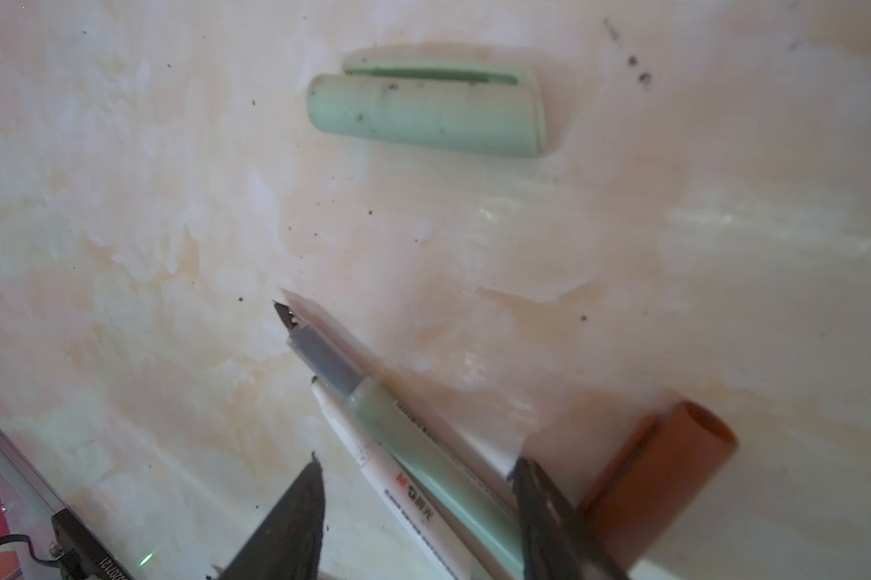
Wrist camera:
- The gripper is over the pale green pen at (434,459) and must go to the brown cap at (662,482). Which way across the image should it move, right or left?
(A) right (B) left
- (A) right
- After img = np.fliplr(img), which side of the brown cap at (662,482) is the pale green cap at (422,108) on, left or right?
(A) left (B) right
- (B) right
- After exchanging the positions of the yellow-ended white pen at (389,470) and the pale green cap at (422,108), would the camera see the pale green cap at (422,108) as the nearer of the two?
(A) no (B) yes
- (A) no
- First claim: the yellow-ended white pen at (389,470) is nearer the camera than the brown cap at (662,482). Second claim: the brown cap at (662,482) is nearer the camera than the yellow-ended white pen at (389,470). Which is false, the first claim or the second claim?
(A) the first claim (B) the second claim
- (A) the first claim
